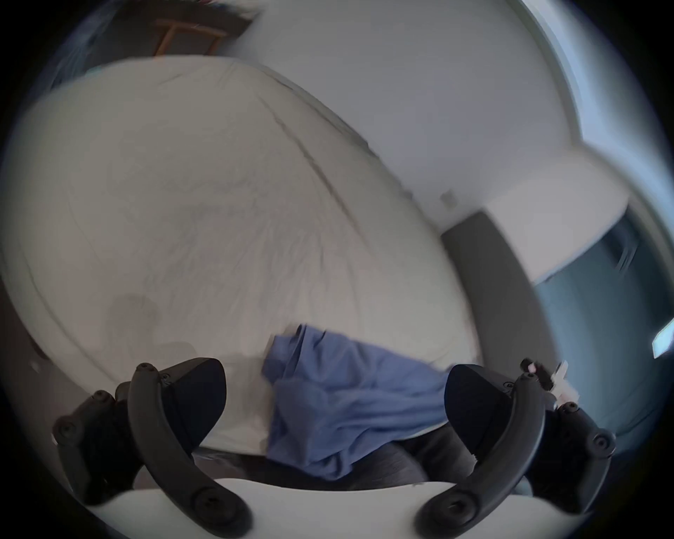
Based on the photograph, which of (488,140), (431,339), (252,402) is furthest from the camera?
(488,140)

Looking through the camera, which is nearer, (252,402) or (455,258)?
(252,402)

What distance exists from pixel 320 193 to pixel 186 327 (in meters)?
0.355

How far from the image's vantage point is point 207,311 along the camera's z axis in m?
0.150

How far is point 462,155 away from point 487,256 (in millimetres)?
783

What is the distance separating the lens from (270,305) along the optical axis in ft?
0.670

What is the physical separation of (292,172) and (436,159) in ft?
4.366

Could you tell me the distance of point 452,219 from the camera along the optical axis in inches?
62.01

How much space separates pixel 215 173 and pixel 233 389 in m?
0.257

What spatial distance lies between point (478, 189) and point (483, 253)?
0.567 metres

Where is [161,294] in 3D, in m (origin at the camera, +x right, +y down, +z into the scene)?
(-0.146, 0.020, 0.123)

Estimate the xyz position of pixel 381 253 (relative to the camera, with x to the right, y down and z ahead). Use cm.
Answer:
(11.1, -4.3, 50.1)

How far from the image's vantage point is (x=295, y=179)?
14.02 inches

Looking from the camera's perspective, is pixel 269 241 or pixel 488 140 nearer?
pixel 269 241

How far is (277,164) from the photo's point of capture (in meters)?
0.332

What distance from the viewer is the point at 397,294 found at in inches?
18.27

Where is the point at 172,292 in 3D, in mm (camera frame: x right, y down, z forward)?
(-140, 19, 132)

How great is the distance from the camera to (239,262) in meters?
0.197

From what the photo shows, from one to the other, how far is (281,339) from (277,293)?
0.054 meters

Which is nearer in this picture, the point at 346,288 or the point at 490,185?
the point at 346,288

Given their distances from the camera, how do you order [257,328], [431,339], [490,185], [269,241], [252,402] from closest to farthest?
[252,402] < [257,328] < [269,241] < [431,339] < [490,185]

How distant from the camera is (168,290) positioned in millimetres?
129

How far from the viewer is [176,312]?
128 millimetres
